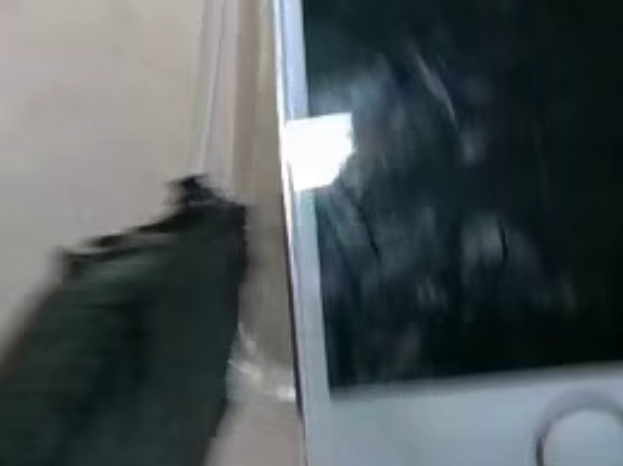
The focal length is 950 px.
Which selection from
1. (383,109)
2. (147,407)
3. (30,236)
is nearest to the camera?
(147,407)

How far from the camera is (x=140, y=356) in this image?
3.01 inches

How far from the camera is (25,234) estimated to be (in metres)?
0.119

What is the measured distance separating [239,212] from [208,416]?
22mm

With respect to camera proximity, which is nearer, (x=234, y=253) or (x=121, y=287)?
(x=121, y=287)

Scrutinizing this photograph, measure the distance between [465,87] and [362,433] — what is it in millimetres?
37

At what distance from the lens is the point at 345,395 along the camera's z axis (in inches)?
3.88

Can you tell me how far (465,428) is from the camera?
3.81 inches

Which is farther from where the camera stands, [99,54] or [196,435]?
[99,54]

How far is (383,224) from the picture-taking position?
0.097 metres

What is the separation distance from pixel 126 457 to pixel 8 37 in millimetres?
65

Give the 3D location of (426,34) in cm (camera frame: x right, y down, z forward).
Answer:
(1.2, -2.1, 9.8)

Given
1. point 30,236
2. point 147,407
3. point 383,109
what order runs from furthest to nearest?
point 30,236, point 383,109, point 147,407

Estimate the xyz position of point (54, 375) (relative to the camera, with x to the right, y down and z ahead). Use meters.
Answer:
(-0.017, 0.010, 0.070)

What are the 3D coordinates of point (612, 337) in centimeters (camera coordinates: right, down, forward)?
(3.1, 1.1, 9.5)

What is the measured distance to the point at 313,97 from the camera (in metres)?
0.099

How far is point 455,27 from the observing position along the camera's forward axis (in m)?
0.097

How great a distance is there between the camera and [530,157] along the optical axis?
0.314ft

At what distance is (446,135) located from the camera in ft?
0.317

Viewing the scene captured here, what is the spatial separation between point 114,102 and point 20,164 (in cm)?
1.3

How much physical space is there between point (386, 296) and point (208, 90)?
3.6 cm

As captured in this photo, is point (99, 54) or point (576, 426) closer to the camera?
point (576, 426)
